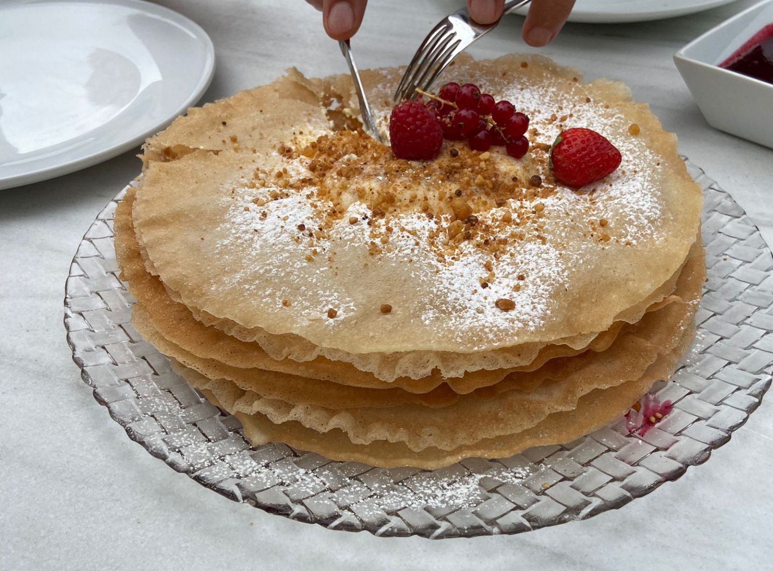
Give me the depth of the red currant cluster. (Unit: centimeters) Answer: 49.0
Is the breadth of the strawberry at pixel (x=583, y=157) smaller than 4.8 cm? Answer: yes
Please compute the straight-line distance between the strawberry at pixel (x=583, y=157) and the dessert cake at pixel (x=417, y=259). (Unit: centimeters) Answer: 9.4
Camera-to-strawberry at pixel (x=583, y=157) range in centimeters? Answer: 46.4
what length is the dessert cake
(Unit: centimeters) Answer: 24.7
